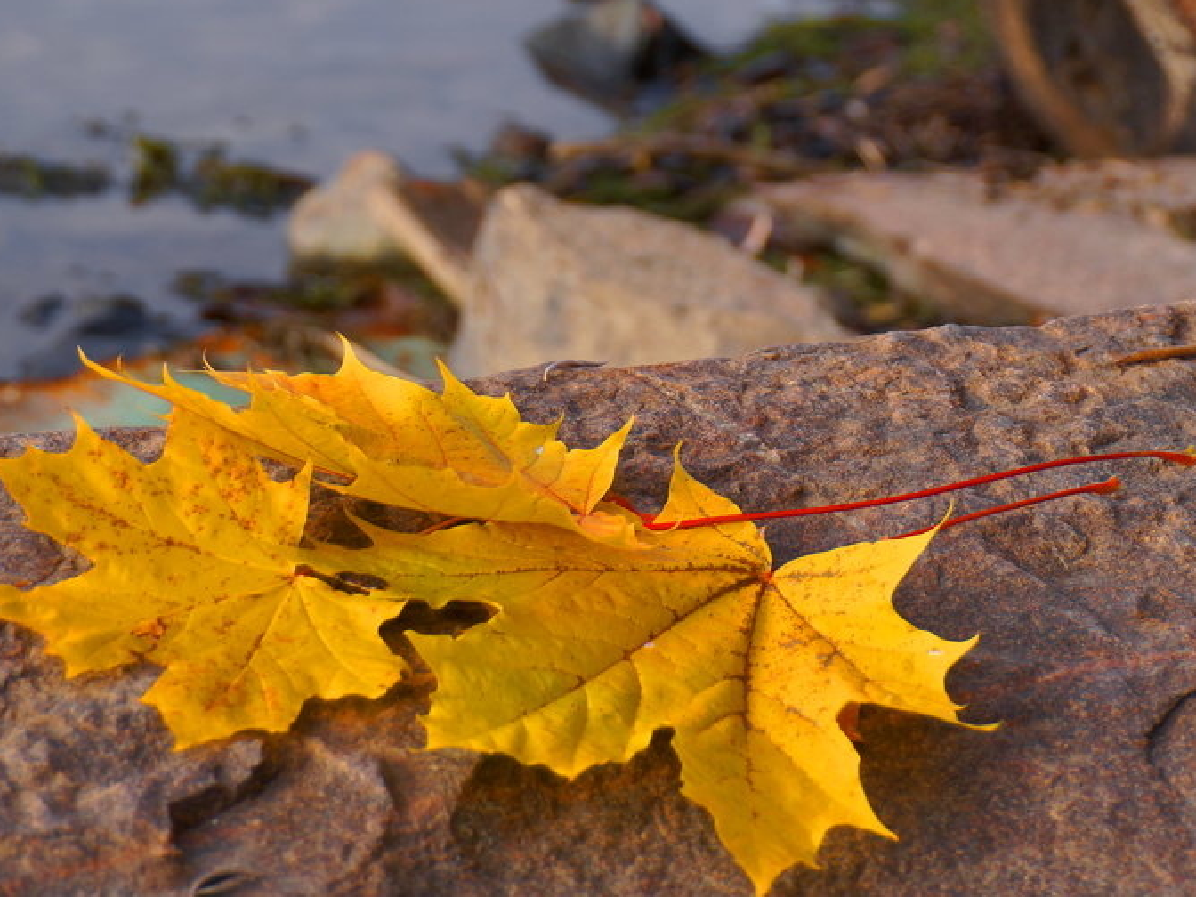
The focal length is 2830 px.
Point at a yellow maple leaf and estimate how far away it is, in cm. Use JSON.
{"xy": [417, 445], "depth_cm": 52.9}
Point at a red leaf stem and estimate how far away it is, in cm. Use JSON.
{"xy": [921, 492], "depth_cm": 55.0}
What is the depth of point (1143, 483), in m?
0.558
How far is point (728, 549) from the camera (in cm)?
51.6
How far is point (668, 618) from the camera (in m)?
0.508
